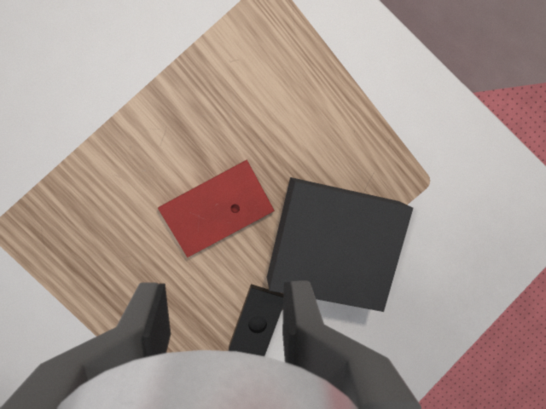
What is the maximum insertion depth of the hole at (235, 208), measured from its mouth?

0.8 centimetres

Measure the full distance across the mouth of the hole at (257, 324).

2.0 centimetres

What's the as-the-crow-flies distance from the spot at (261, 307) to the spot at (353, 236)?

12.7 centimetres

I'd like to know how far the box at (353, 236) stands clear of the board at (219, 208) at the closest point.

0.9 centimetres

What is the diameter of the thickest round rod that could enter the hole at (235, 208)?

1.0 centimetres

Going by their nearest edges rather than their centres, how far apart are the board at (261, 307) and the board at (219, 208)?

6.1 centimetres

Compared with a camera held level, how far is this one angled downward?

79°

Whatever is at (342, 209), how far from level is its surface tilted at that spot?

0°

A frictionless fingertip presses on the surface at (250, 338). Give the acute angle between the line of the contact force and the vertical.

0°

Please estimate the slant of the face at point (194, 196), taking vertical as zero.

90°

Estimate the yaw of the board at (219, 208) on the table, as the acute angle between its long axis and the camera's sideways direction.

28°

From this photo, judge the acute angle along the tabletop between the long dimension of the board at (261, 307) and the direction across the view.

71°

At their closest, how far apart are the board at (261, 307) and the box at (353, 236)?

1.3 centimetres

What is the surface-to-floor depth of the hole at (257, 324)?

0.7 centimetres

